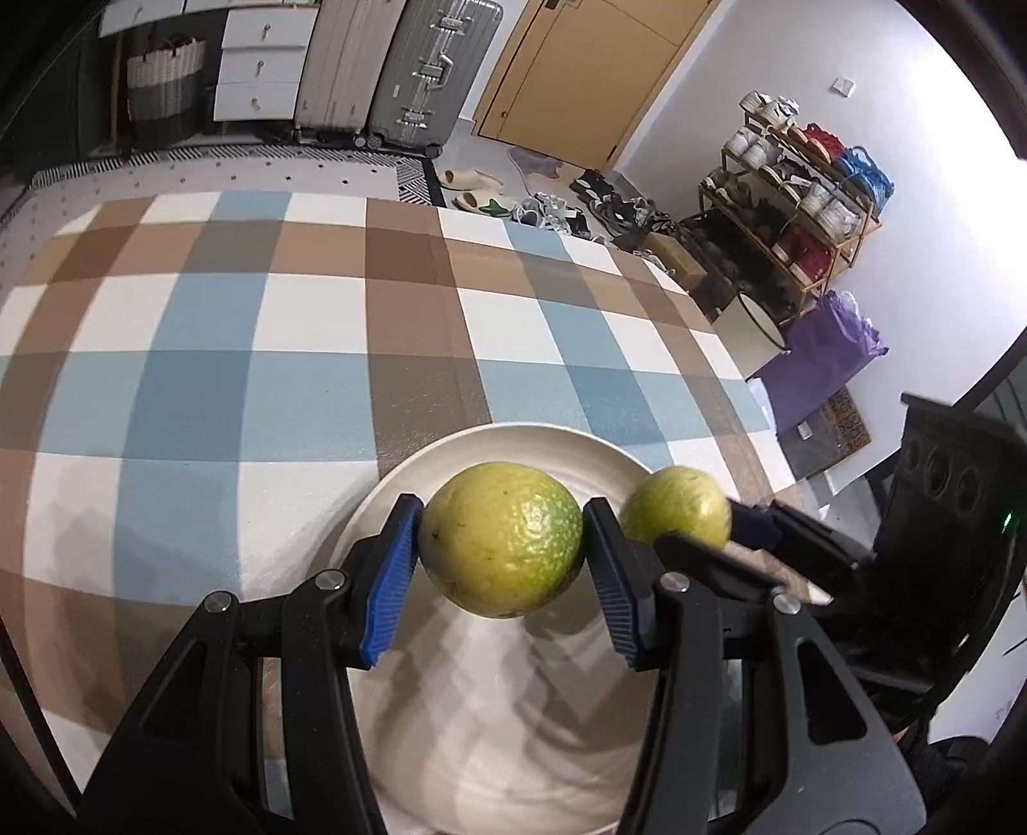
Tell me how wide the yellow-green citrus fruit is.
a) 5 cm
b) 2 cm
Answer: a
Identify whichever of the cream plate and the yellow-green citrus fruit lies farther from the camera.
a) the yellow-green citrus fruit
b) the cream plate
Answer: b
